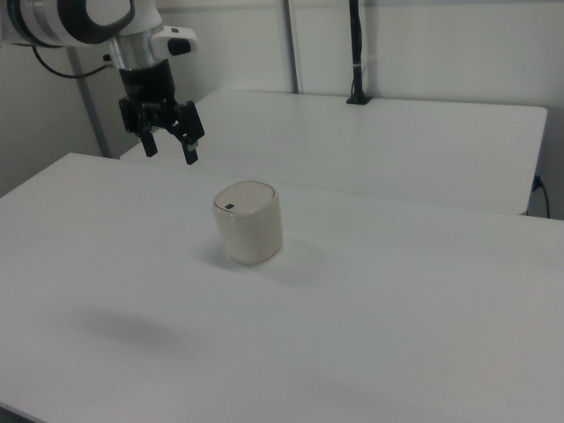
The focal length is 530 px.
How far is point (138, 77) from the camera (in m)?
0.784
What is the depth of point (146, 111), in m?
0.844
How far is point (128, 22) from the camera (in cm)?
72.2
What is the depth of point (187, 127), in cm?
81.7
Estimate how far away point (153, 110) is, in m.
0.839
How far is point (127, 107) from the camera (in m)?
0.871
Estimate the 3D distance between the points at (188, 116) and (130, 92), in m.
0.092
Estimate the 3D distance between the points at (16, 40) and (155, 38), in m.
0.182
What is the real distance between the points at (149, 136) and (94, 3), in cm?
27.9
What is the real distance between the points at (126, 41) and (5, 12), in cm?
15.1
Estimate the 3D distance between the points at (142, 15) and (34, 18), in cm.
14.1
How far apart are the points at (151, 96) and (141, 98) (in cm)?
1.5
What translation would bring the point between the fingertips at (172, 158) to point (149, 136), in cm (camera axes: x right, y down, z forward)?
-4.0, -3.8, 0.6
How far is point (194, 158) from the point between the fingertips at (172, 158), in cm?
5.8
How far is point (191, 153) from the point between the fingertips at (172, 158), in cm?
5.9
